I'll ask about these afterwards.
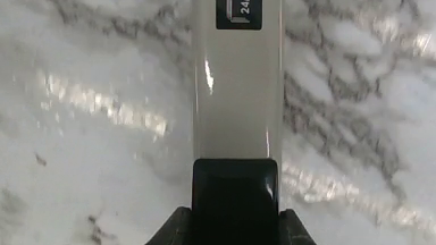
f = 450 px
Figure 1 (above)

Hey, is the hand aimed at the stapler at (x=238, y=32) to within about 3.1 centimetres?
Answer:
no
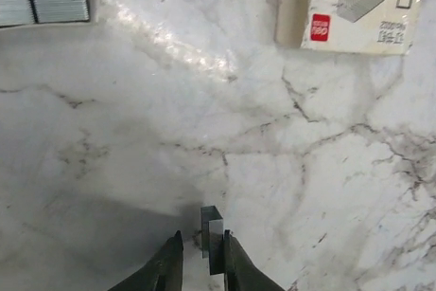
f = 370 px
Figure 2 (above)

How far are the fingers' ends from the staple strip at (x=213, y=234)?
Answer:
0.8 centimetres
